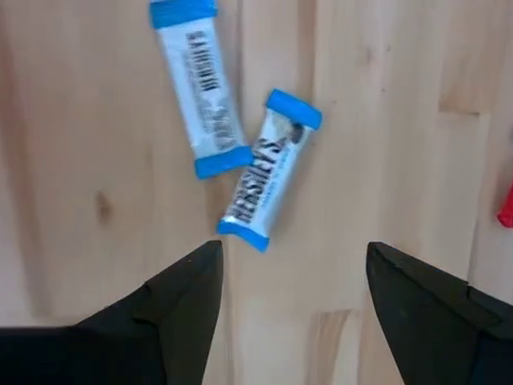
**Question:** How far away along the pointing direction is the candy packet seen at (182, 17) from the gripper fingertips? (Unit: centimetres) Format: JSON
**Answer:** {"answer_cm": 10.4}

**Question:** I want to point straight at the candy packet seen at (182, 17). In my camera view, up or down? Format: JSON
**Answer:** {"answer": "up"}

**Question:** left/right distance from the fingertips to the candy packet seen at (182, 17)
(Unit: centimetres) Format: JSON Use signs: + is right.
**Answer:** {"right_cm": -5.4}

